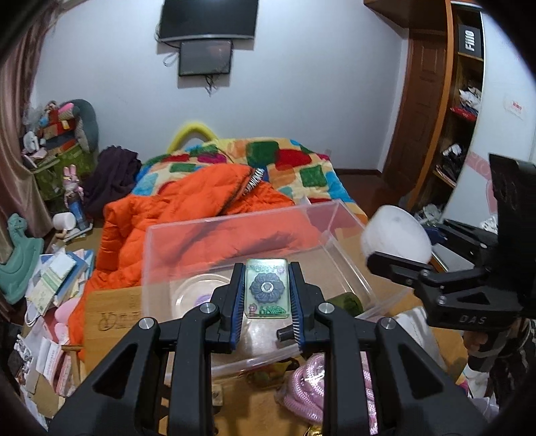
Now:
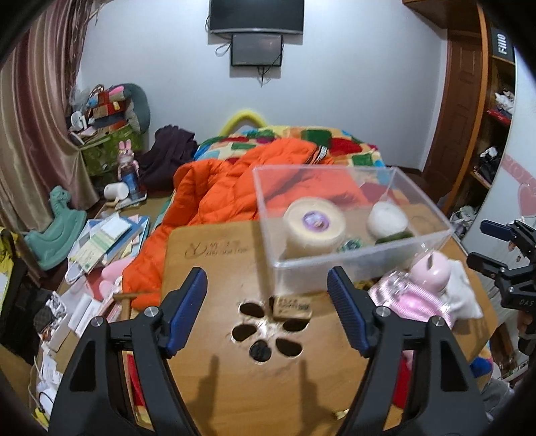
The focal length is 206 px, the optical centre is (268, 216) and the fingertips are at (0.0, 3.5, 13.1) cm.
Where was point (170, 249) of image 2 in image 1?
[87, 317]
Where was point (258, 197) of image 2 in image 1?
[145, 268]
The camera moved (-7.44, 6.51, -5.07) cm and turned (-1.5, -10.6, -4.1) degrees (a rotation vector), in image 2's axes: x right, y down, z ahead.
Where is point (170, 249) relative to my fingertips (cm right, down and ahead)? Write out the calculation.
In image 1: (87, 317)
Lens distortion: too large to triangulate
Estimated depth ≈ 25.3 cm
Right of the camera ≈ -13.1 cm
Down from the camera ≈ 4.3 cm
Offset = (right, down, depth) − fingertips = (-13.1, 4.3, 25.3) − (0.0, 3.5, 13.1) = (-13.1, 0.8, 12.2) cm
Is that point where the fingertips would close? no
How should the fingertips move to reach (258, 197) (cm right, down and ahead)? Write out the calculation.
In image 1: (145, 268)
Lens distortion: too large to triangulate
Estimated depth ≈ 22.2 cm
Right of the camera = (x − centre x) × depth ÷ focal length = (258 − 268) × 22.2 ÷ 206 = -1.1 cm
Down from the camera = (y − centre y) × depth ÷ focal length = (197 − 216) × 22.2 ÷ 206 = -2.0 cm
Offset = (right, down, depth) − fingertips = (-1.1, -2.0, 22.2) − (0.0, 3.5, 13.1) = (-1.1, -5.5, 9.1) cm
Is that point where the fingertips would close? no
